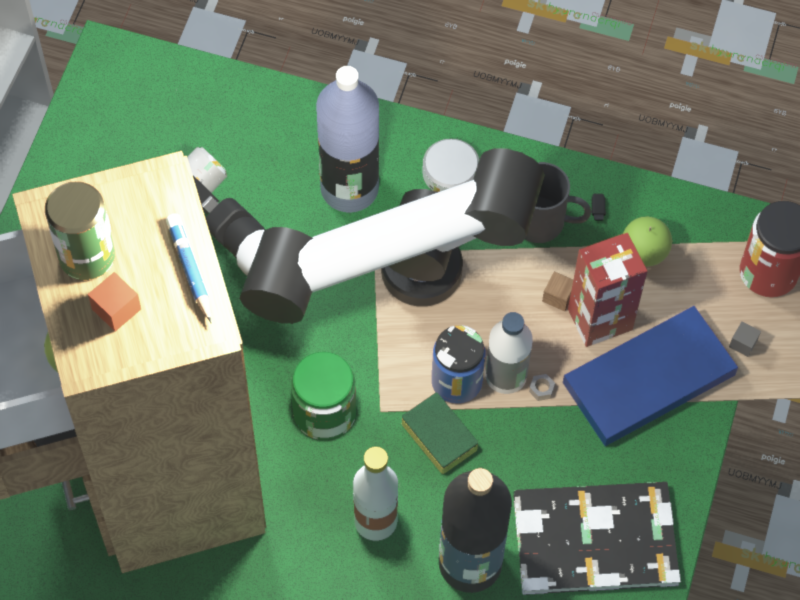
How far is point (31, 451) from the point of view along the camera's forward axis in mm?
2538

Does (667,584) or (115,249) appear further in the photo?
(667,584)

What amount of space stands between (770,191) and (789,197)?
3.8 cm

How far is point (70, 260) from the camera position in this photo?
238.4cm

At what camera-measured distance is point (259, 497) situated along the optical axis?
2.809 metres

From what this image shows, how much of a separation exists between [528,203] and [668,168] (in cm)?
128.4

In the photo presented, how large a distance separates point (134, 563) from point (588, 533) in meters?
0.625

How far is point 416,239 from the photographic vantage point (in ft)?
9.263

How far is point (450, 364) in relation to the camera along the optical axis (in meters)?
2.916

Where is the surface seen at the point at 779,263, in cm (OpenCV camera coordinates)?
(53.8, -5.2, 299.7)

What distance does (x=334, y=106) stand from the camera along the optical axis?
2932mm

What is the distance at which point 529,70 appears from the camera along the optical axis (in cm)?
414.5

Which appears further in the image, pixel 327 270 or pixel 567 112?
pixel 567 112

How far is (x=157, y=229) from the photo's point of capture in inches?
96.82

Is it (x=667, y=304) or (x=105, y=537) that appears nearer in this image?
(x=105, y=537)

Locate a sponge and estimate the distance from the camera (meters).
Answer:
(439, 433), 2.967 meters

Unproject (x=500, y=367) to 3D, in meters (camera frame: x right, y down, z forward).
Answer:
(0.140, 0.094, 2.952)

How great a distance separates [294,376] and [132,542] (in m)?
0.317
